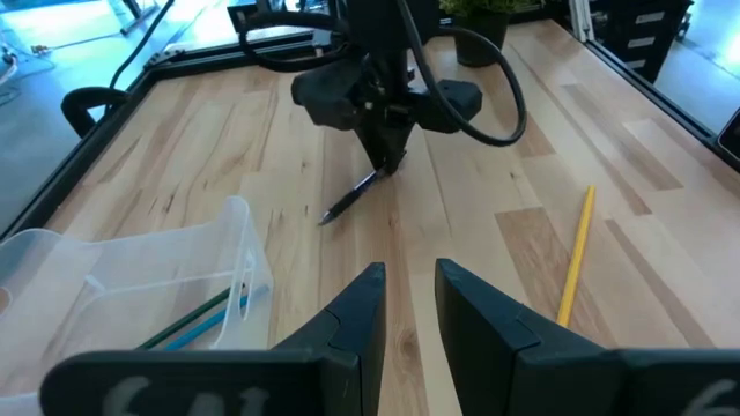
I'd like the distance from the camera to the surface at (675, 154). -> 37.9 cm
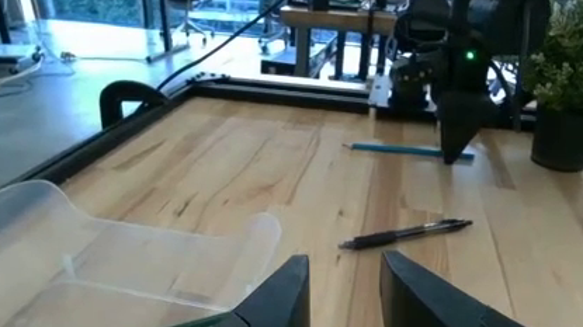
I'd like the distance from the camera to the surface at (486, 166). -> 58.2 cm
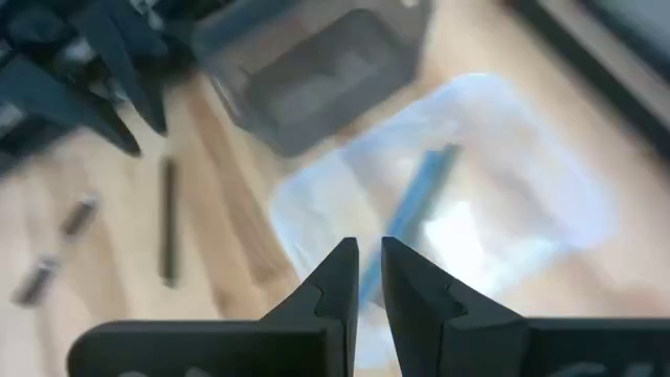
I'd like the distance from the camera to the surface at (75, 73). -> 22.0 cm
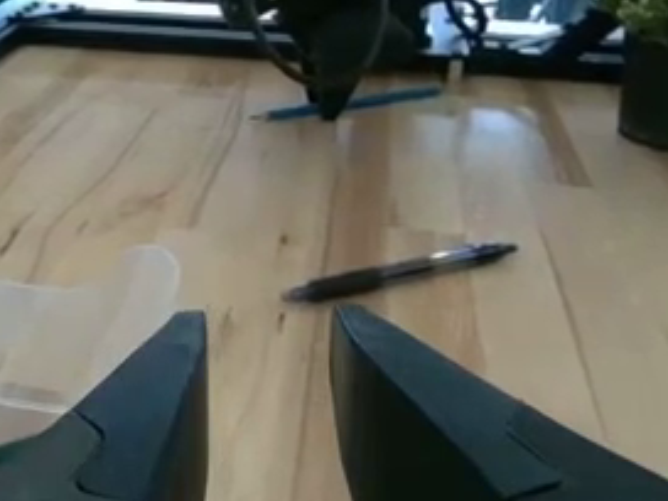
I'd like the distance from the camera to the surface at (178, 276). -> 41.2 cm
